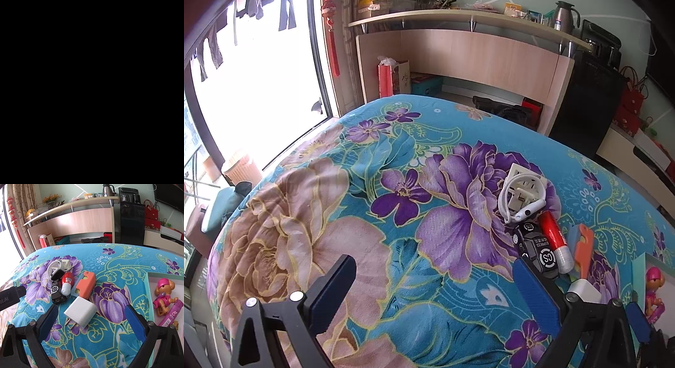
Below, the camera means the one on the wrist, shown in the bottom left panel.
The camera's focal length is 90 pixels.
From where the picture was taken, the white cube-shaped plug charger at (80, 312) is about 13 cm away.
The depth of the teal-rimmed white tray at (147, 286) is 15 cm.
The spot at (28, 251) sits 116 cm from the camera.
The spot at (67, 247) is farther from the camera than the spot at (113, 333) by 26 cm.
